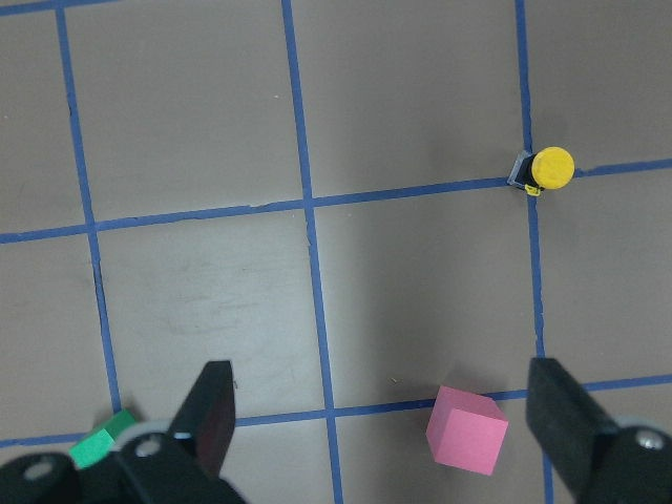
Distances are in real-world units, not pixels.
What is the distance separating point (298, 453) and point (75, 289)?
0.31 metres

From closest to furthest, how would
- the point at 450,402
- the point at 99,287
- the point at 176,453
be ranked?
the point at 176,453 < the point at 450,402 < the point at 99,287

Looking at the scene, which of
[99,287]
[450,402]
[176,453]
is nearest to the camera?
[176,453]

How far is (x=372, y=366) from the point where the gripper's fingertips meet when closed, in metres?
0.40

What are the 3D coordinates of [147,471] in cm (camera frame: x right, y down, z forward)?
(-3.7, 4.2, 9.2)

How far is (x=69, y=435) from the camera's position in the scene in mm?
554

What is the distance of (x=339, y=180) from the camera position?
52.2cm

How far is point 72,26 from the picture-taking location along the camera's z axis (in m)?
0.51

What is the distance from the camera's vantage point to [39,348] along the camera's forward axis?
544 millimetres

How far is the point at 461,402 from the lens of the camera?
0.51 metres

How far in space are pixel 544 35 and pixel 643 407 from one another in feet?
1.38

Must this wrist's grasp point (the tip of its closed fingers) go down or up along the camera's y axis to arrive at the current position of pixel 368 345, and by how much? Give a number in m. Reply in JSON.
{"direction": "down", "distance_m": 0.067}

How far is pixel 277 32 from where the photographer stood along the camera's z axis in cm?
50.8

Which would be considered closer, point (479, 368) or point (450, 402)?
point (450, 402)

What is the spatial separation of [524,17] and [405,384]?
1.342ft

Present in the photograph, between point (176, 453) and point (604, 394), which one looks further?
point (604, 394)

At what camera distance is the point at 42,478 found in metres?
0.09

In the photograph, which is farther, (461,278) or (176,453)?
(461,278)

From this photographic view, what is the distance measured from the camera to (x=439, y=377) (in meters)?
0.54

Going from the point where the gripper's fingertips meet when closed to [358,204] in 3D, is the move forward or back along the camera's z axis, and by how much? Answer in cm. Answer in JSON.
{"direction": "forward", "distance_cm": 36.6}

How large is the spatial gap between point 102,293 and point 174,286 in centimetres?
8.1

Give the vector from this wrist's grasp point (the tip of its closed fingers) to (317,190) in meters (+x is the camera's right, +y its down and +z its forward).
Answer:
(-0.039, -0.102, 0.364)

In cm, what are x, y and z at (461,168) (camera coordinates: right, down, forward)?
(12.4, -8.6, 52.0)

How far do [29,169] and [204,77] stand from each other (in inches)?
8.38

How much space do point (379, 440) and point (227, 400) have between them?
17.88 inches

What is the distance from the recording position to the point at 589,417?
4.30 inches

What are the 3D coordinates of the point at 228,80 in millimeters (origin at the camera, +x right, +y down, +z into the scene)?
(-121, -178, 513)
